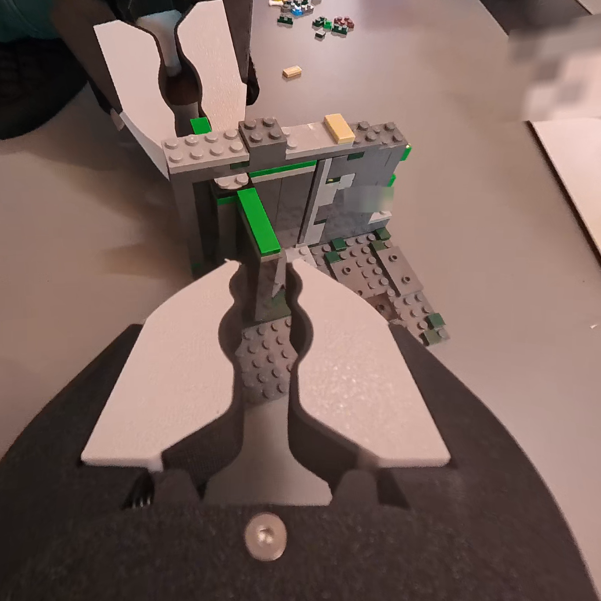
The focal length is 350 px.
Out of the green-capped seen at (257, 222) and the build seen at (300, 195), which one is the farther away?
the build
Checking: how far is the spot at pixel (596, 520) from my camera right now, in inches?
7.2 in
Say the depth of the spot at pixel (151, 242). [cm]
21.1 cm
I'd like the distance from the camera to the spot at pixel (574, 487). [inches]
7.4 in
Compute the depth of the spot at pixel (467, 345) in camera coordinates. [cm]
21.6 cm
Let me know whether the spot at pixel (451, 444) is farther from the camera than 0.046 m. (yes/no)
yes
